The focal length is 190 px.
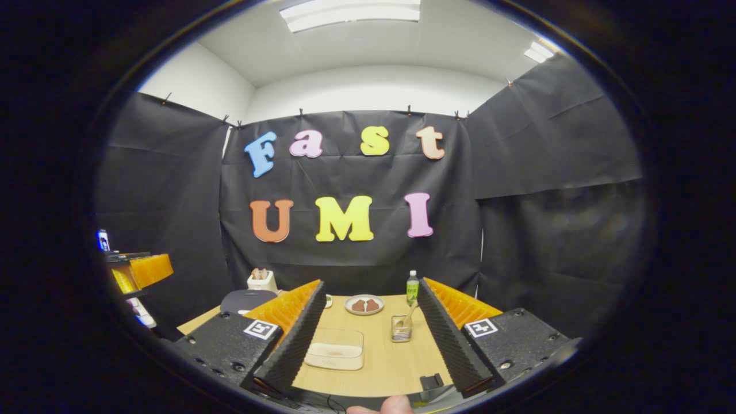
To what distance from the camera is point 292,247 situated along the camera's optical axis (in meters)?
1.063

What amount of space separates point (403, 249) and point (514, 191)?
774 mm

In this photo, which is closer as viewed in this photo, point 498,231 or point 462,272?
point 498,231

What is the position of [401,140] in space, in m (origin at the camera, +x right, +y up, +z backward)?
(0.234, 0.574, -1.201)

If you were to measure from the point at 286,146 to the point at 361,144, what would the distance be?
528mm

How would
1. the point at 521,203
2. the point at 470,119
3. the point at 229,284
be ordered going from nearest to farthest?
the point at 521,203 < the point at 229,284 < the point at 470,119

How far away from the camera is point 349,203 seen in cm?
113.7

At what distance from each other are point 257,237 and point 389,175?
981 mm

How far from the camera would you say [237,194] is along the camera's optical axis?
100.0 centimetres

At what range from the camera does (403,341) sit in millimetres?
505

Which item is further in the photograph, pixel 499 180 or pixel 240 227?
pixel 240 227

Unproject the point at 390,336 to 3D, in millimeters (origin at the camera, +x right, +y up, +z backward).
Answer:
(86, -553, -553)

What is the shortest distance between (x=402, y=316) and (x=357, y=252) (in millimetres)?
558

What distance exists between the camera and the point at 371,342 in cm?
52.1

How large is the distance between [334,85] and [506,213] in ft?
6.564

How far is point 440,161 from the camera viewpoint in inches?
46.29

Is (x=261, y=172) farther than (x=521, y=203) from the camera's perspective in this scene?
Yes

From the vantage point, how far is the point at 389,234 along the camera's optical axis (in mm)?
1099

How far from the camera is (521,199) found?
29.09 inches

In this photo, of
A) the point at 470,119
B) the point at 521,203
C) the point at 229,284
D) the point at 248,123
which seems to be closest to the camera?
the point at 521,203

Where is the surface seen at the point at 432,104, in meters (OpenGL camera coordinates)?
(0.558, 1.067, -1.287)

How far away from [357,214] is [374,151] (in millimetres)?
494

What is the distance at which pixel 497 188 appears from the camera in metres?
0.926
